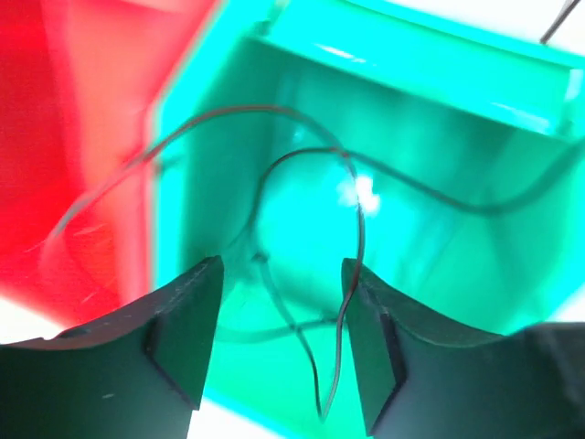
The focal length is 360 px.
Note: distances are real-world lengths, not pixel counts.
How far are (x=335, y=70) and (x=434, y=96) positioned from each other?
5.6 centimetres

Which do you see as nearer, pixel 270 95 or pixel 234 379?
pixel 270 95

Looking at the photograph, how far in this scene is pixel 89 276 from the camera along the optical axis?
8.06 inches

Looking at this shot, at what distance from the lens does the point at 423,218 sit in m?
0.175

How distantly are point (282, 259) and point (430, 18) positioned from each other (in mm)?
144

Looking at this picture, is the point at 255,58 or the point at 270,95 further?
the point at 270,95

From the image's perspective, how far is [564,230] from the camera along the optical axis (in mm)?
94

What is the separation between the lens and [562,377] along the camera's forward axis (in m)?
0.036

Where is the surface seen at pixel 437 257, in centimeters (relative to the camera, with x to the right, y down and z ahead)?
(7.2, 1.7, 18.0)

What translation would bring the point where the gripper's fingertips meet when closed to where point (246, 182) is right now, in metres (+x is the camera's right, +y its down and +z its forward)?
(-0.017, -0.036, 0.019)

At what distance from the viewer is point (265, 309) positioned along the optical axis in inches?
8.70

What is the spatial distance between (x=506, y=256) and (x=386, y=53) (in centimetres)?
7.7

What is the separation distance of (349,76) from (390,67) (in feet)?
0.139

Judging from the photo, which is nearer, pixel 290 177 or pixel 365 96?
pixel 365 96

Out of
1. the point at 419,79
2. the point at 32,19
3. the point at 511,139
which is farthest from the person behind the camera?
the point at 32,19

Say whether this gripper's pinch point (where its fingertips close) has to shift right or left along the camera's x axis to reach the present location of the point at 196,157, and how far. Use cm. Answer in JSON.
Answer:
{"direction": "left", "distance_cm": 2.6}

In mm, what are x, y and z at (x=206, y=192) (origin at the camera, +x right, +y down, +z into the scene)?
(-32, -12, 130)

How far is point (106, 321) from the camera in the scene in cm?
8.3

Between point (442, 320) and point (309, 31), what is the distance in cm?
9.6

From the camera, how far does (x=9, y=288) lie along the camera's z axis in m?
0.189

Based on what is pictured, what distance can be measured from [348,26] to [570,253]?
0.093 metres

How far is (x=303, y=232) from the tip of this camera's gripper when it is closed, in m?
0.055

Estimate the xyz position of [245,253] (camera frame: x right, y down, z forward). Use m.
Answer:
(-0.030, 0.018, 0.217)

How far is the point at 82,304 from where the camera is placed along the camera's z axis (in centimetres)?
19.1

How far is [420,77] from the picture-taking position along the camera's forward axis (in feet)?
0.368

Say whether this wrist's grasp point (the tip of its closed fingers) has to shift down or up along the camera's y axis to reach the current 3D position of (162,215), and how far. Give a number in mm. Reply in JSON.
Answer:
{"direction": "up", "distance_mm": 19}

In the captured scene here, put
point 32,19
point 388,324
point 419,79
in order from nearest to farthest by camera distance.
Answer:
1. point 388,324
2. point 419,79
3. point 32,19
